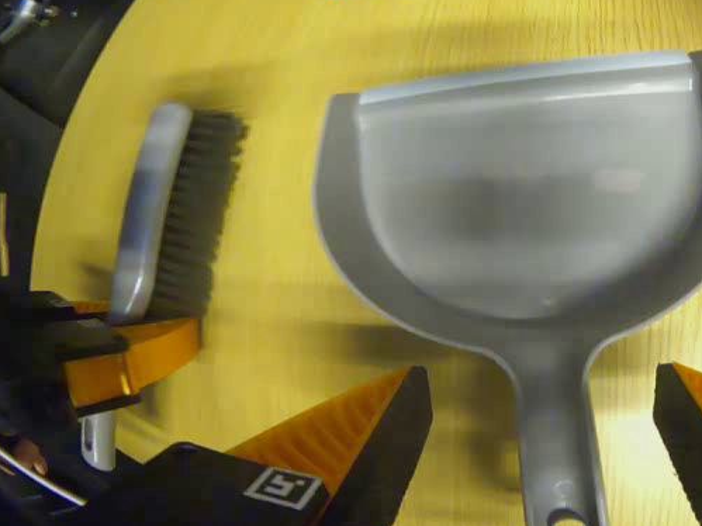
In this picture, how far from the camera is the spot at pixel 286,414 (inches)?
9.4 inches

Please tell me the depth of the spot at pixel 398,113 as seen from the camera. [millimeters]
217 millimeters

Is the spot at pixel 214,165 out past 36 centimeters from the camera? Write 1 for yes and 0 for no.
0

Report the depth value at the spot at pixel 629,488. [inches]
6.1 inches

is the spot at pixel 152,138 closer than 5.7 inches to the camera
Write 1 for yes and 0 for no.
0

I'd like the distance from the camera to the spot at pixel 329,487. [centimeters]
9.3 centimeters

